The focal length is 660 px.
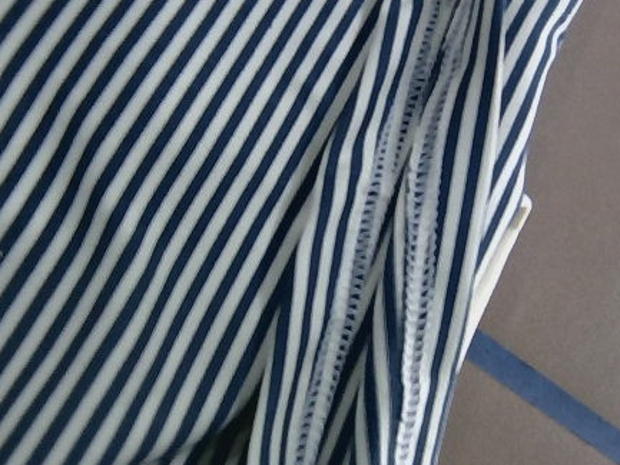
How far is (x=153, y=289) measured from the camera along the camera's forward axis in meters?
0.15

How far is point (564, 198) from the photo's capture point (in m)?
0.22

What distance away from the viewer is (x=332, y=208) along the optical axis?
0.557 ft

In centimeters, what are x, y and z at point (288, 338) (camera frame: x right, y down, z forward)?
(-0.5, 2.6, 16.2)

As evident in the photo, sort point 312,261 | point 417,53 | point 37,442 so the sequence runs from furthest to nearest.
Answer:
point 417,53 > point 312,261 > point 37,442

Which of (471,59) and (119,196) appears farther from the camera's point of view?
(471,59)

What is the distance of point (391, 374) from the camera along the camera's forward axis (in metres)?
0.16

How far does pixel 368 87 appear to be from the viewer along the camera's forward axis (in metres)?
0.18

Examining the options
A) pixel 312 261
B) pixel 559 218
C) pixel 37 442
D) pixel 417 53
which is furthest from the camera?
pixel 559 218

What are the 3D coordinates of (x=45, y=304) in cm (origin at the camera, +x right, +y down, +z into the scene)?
(-5.8, 1.6, 14.4)

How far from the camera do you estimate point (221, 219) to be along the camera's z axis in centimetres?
16.1

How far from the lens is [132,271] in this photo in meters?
0.15

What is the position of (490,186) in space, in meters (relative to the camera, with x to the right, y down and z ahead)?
(0.050, -0.013, 0.186)

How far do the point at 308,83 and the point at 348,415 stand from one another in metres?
0.09

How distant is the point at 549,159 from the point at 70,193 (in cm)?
14.8

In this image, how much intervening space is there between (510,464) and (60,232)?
144 millimetres

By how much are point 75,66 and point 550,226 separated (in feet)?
0.49

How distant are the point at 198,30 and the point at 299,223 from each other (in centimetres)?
5.4

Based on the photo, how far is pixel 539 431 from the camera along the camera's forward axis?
8.00 inches

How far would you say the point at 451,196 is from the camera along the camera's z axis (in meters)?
0.18

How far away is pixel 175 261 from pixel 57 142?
0.04 meters

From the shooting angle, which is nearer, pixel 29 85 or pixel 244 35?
pixel 29 85

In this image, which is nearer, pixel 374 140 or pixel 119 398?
pixel 119 398
